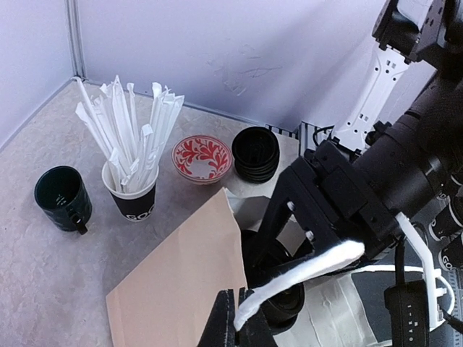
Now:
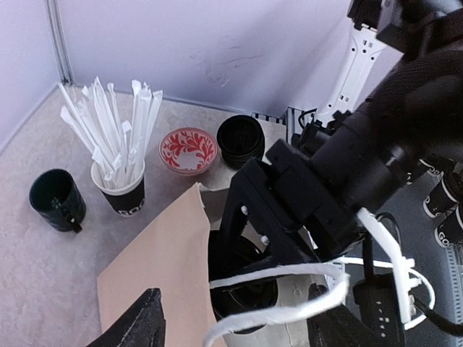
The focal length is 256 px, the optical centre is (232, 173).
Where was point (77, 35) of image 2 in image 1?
[94, 31]
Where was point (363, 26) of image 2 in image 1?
[387, 46]
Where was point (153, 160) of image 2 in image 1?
[165, 166]
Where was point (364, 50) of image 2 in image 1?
[387, 71]
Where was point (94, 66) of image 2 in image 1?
[107, 64]
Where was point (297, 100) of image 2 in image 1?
[312, 116]
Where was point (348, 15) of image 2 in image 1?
[373, 35]
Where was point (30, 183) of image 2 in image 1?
[35, 177]
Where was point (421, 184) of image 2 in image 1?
[429, 207]
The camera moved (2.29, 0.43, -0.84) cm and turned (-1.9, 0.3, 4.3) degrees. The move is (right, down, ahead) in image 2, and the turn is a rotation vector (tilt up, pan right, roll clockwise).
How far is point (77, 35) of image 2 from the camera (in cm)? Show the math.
Match in image 1: (94, 31)
Lens distortion: too large to triangulate
Depth ~ 59.2 cm
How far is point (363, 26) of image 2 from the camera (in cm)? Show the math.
Match in image 1: (387, 46)
Lens distortion: too large to triangulate
Depth ~ 30.6 cm
